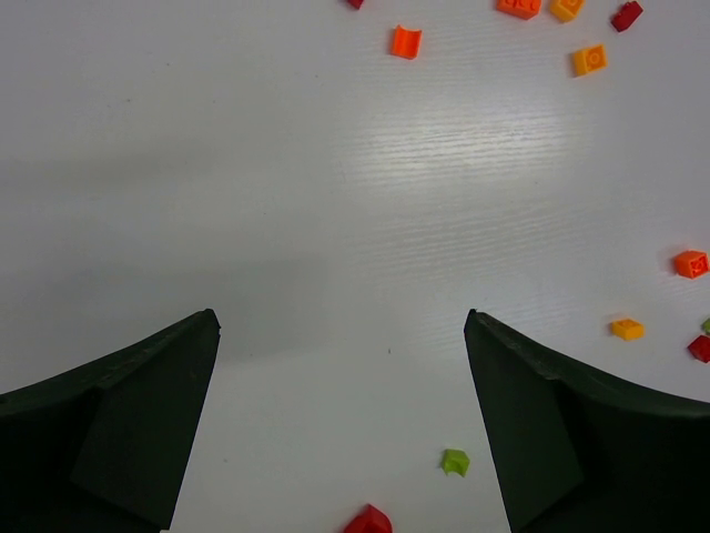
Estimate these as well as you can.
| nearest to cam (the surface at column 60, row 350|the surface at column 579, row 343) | The surface at column 60, row 350. |
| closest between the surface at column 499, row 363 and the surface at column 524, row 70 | The surface at column 499, row 363. |
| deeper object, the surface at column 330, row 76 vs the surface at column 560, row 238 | The surface at column 560, row 238. |
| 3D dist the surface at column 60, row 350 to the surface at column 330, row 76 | 25 centimetres. |
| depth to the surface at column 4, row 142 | 26 centimetres. |
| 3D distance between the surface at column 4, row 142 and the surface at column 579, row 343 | 42 centimetres. |
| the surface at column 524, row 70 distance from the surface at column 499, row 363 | 25 centimetres. |
